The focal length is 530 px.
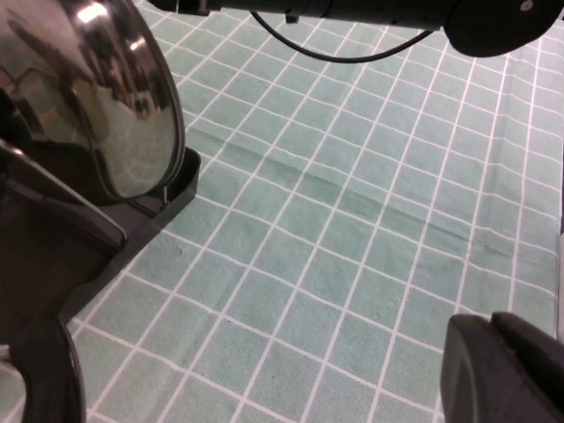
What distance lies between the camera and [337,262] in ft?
1.413

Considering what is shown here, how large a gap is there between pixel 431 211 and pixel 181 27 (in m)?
0.363

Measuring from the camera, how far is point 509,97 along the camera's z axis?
64.2cm

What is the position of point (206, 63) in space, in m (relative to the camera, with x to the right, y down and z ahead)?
(-0.079, -0.171, 0.588)

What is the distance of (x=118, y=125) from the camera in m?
0.291

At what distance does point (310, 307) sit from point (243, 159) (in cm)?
16.4

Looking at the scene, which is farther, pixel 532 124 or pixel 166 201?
pixel 532 124

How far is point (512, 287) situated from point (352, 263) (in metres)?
0.135

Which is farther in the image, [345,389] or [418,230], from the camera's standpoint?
[418,230]

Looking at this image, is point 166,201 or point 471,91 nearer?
point 166,201

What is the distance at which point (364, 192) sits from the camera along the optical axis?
0.491 metres

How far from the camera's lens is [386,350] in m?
0.384

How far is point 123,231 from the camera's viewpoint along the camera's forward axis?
15.81 inches

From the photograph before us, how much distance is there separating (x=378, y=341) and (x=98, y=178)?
0.224 meters

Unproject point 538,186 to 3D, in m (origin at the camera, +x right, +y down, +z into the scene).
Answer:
(0.259, -0.033, 0.537)

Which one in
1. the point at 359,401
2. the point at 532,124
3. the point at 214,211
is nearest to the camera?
the point at 359,401

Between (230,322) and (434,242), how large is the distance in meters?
0.197

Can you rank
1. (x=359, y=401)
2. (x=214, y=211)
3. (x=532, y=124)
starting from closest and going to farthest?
(x=359, y=401) → (x=214, y=211) → (x=532, y=124)

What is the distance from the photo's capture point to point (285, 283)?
1.340 ft

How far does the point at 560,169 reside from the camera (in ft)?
1.840

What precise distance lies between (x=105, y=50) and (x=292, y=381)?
0.233 metres

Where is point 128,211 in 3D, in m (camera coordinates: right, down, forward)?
(-0.120, -0.006, 0.426)

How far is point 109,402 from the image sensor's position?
32.8 centimetres
